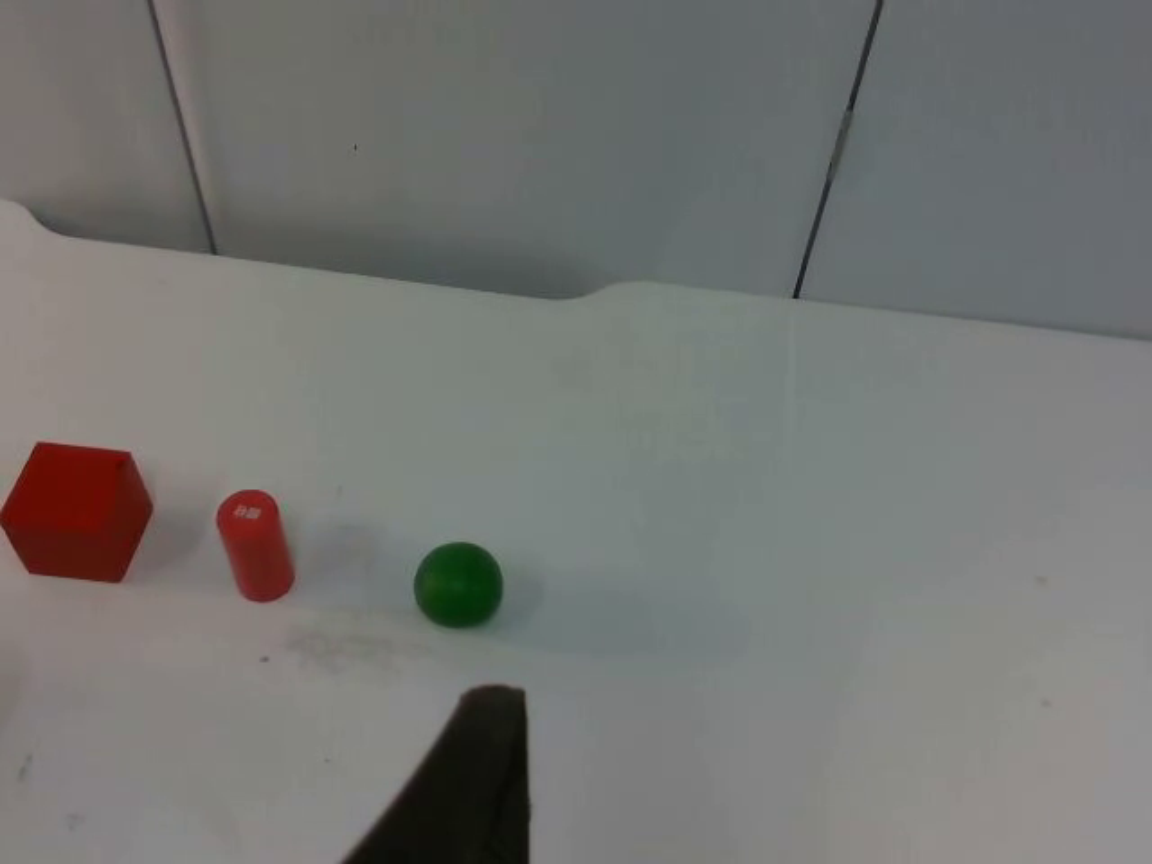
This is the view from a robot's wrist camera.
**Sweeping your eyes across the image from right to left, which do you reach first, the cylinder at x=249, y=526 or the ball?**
the ball

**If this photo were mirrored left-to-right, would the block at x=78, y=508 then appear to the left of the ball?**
no

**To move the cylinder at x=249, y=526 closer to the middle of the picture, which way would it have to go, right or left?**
right

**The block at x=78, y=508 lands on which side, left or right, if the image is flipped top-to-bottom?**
left

